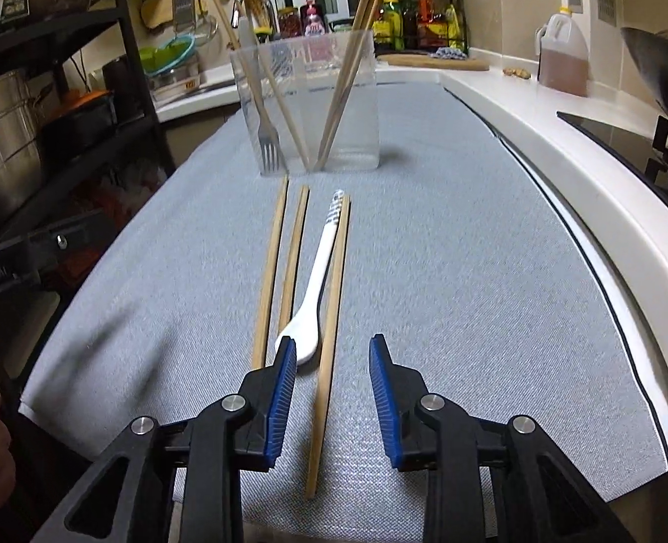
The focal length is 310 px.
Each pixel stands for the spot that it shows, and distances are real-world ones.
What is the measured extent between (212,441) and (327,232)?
193 millimetres

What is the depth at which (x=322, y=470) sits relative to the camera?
11.8 centimetres

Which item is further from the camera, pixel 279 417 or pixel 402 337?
pixel 402 337

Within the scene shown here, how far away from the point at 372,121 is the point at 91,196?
727 mm

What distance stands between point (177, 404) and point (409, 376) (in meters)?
0.132

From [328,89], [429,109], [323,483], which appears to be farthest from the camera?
[429,109]

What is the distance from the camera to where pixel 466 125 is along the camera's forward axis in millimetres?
397

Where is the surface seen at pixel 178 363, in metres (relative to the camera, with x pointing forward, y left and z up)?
(0.168, 0.097, -0.058)

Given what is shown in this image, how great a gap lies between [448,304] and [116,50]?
1.470 m

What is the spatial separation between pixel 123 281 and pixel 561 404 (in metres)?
0.337

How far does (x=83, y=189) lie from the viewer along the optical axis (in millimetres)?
559

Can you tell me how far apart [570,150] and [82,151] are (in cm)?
96.3

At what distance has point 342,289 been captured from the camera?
0.651 feet

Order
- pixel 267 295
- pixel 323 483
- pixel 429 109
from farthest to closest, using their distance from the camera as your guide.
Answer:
pixel 429 109 > pixel 267 295 > pixel 323 483

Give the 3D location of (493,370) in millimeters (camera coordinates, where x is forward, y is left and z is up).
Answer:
(143, -85, -53)

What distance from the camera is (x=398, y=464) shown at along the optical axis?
64mm

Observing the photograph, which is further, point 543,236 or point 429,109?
point 429,109

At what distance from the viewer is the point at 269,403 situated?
0.255 feet

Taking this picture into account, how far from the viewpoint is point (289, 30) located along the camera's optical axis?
3.224 feet

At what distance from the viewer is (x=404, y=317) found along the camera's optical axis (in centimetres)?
17.7

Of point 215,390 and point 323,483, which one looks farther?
point 215,390

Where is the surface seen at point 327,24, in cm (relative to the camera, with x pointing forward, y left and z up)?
(97.8, 2.4, 103.1)

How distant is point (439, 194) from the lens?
270 mm
